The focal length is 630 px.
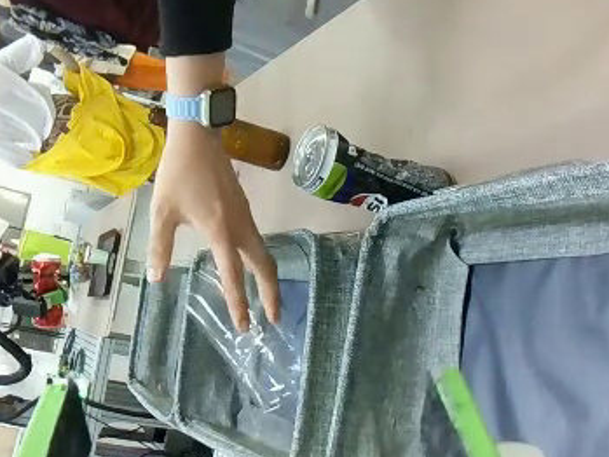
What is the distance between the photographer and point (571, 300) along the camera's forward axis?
1.258 feet

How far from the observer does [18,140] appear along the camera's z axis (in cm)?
239.6

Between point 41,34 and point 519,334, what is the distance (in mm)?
2149

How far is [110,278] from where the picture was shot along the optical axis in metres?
2.360

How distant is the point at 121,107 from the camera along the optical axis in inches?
100.52

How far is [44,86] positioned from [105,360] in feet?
3.929

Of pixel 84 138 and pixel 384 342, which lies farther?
pixel 84 138

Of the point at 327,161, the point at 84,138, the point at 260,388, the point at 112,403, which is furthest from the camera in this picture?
the point at 84,138

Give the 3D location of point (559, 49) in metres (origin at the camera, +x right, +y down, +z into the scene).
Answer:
(0.196, -0.134, 0.444)

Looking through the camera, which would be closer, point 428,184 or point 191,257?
point 428,184

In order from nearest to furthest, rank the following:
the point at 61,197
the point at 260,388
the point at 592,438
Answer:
the point at 592,438, the point at 260,388, the point at 61,197

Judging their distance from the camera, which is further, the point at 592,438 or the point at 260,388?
the point at 260,388

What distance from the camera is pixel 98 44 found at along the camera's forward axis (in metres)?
2.111

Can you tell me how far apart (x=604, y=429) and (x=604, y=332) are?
59mm

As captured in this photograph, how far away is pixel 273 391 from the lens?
70.2 centimetres

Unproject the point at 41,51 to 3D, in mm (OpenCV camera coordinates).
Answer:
(-1114, -763, 2466)

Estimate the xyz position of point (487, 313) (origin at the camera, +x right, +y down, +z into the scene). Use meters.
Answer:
(0.135, 0.062, 0.450)

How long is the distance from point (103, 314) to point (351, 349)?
6.785 ft

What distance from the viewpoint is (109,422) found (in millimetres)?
2256

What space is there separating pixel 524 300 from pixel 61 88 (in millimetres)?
2517

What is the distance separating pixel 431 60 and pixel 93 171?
7.084 feet

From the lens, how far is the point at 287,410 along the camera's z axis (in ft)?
2.189

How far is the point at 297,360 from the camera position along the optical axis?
2.222ft
